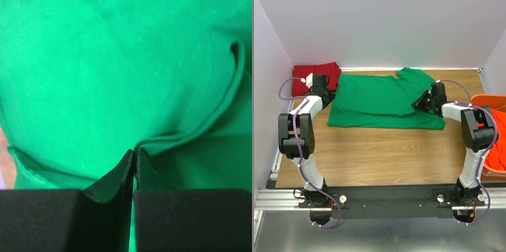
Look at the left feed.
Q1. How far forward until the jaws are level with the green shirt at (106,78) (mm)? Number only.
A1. 83

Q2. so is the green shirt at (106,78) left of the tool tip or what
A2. Yes

